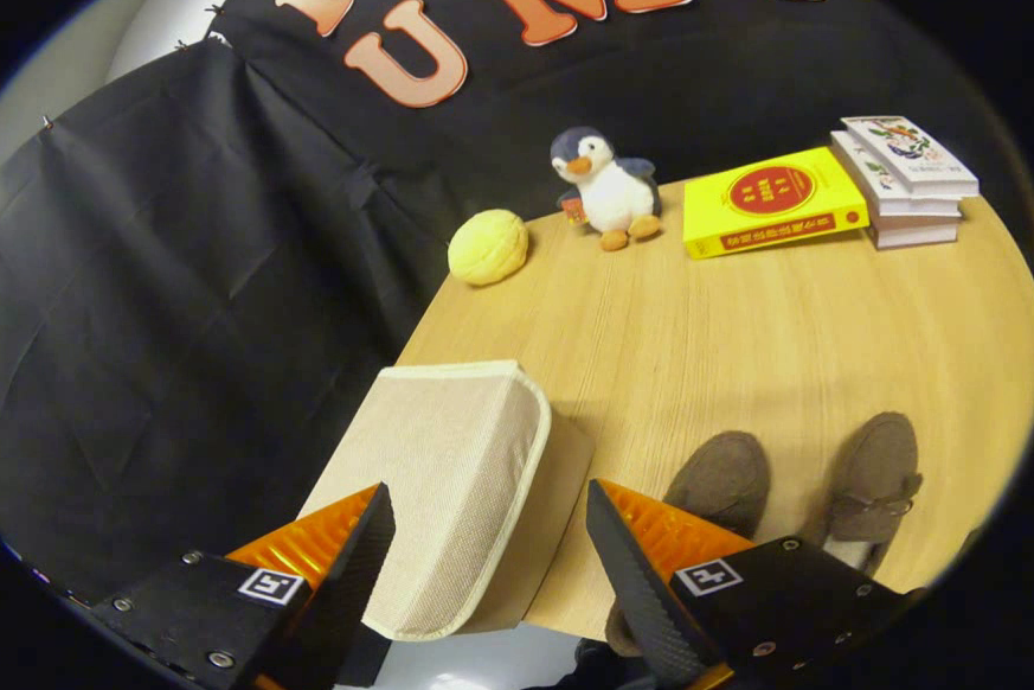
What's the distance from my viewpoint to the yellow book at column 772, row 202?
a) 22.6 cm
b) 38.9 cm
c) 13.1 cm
b) 38.9 cm
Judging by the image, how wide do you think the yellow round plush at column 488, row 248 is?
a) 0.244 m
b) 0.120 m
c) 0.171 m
c) 0.171 m
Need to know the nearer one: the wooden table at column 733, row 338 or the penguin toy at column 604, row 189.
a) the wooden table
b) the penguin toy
a) the wooden table
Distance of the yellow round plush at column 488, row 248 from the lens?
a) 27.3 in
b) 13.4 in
a) 27.3 in
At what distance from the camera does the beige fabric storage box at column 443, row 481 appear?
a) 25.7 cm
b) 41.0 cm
a) 25.7 cm
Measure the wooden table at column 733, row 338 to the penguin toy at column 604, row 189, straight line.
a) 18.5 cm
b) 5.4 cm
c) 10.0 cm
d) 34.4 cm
d) 34.4 cm
